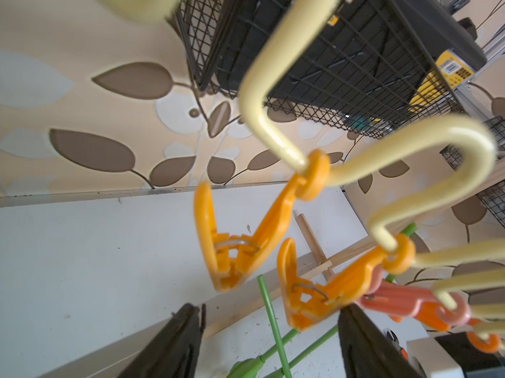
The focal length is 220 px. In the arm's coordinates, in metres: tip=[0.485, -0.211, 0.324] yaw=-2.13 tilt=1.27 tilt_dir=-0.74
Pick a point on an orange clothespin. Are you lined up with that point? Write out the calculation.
Orange clothespin: pixel (230, 271)
Where the gripper would land if lowered vertically: (156, 376)
Gap right in the picture ≈ -0.026 m (measured in the arm's xy plane; from this camera angle, the point appears right of the landing spot)
Gap up in the picture ≈ 0.007 m
Picture right, in the arm's axes = (cos(yaw), sin(yaw)) = (cos(-2.13), sin(-2.13)) = (-0.531, -0.848)
Picture up, in the arm's axes = (-sin(yaw), cos(yaw)) = (0.848, -0.531)
Move = gap right × picture right + gap up × picture up = -0.026 × (-0.531, -0.848) + 0.007 × (0.848, -0.531) = (0.020, 0.018) m
Target = tip + move = (0.485, -0.211) + (0.020, 0.018) = (0.505, -0.193) m
Distance to move = √(0.020² + 0.018²) = 0.027 m
Lined up (within 0.02 m)? 0.027 ≥ 0.02, so no
